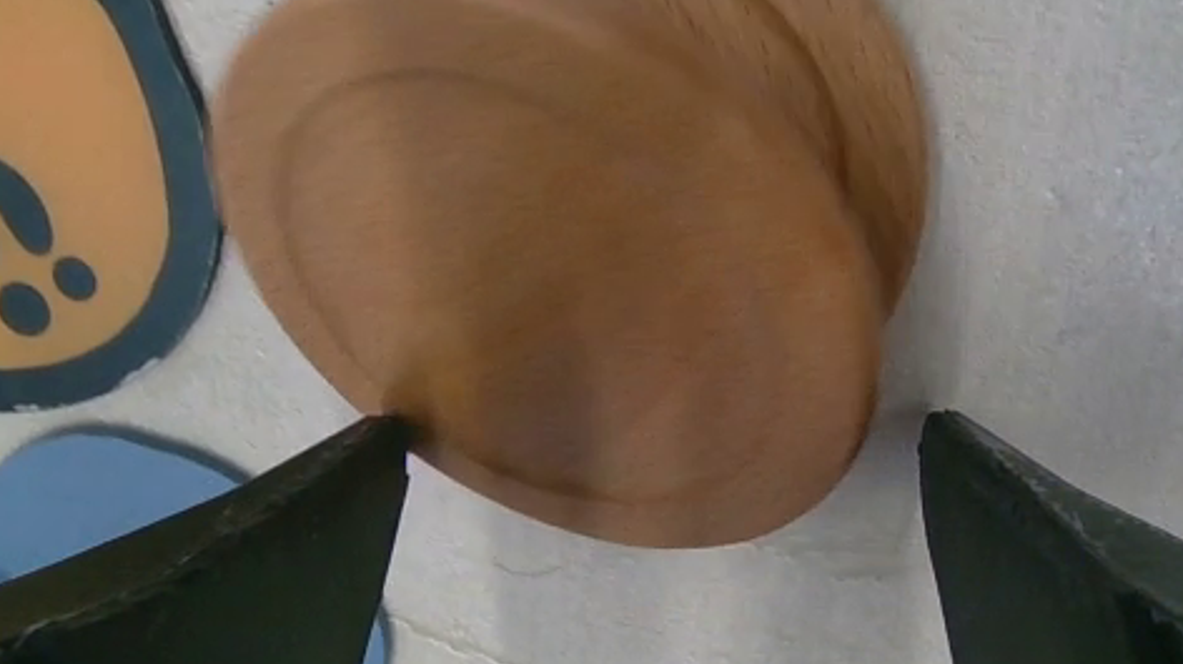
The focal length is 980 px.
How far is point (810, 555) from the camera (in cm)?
16.5
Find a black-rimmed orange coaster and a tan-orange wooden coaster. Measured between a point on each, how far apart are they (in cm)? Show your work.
Black-rimmed orange coaster: at (61, 221), depth ≈ 15.7 cm
Tan-orange wooden coaster: at (580, 196), depth ≈ 12.4 cm
Gap in the image plane ≈ 8.9 cm
Depth gap = 15.7 − 12.4 = 3.3 cm
Total distance = √(gap in the image plane² + depth gap²) = √(8.9² + 3.3²) = 9.5 cm
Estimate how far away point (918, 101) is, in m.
0.137
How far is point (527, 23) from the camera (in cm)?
11.4
